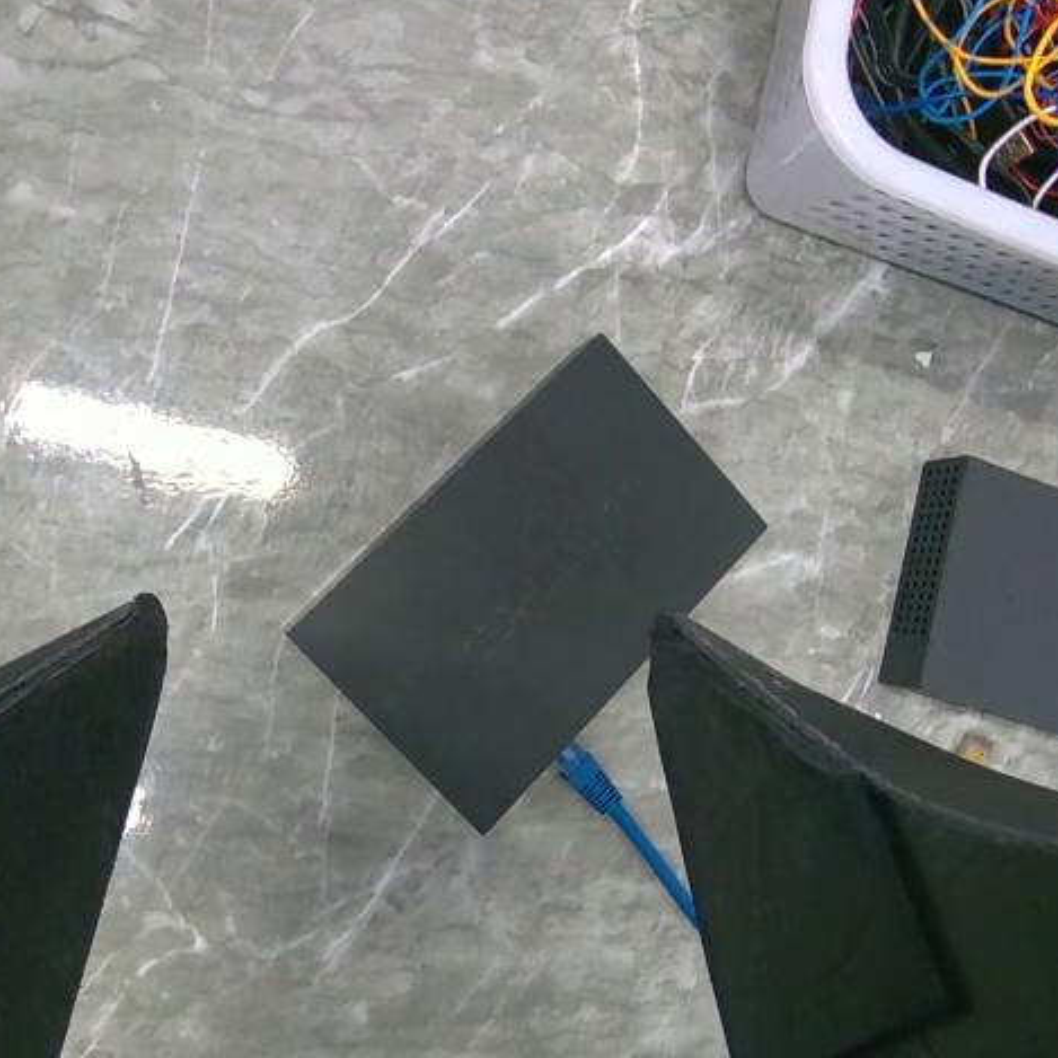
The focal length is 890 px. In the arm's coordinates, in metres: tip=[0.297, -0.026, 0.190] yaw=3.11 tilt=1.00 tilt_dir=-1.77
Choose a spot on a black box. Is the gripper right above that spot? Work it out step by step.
Black box: at (1032, 585)
Spot straight below the gripper: (310, 616)
Error right in the image ≈ 0.297 m
Error up in the image ≈ 0.016 m
Image right, in the arm's axes = (cos(yaw), sin(yaw)) = (cos(3.11), sin(3.11)) = (-1.000, 0.032)
Image up, in the arm's axes = (-sin(yaw), cos(yaw)) = (-0.032, -1.000)
Move = error right × image right + error up × image up = 0.297 × (-1.000, 0.032) + 0.016 × (-0.032, -1.000) = (-0.298, -0.006) m
Goal = tip + move = (0.297, -0.026) + (-0.298, -0.006) = (-0.001, -0.032) m
Length of the move = √((-0.298)² + (-0.006)²) = 0.298 m
Lined up (within 0.02 m)? 0.298 ≥ 0.02, so no
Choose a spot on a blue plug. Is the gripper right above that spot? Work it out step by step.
Blue plug: at (585, 774)
Spot straight below the gripper: (310, 616)
Error right in the image ≈ 0.104 m
Error up in the image ≈ -0.057 m
Image right, in the arm's axes = (cos(yaw), sin(yaw)) = (cos(3.11), sin(3.11)) = (-1.000, 0.032)
Image up, in the arm's axes = (-sin(yaw), cos(yaw)) = (-0.032, -1.000)
Move = error right × image right + error up × image up = 0.104 × (-1.000, 0.032) + (-0.057) × (-0.032, -1.000) = (-0.102, 0.060) m
Goal = tip + move = (0.297, -0.026) + (-0.102, 0.060) = (0.195, 0.034) m
Length of the move = √((-0.102)² + 0.060²) = 0.118 m
Lined up (within 0.02 m)? 0.118 ≥ 0.02, so no
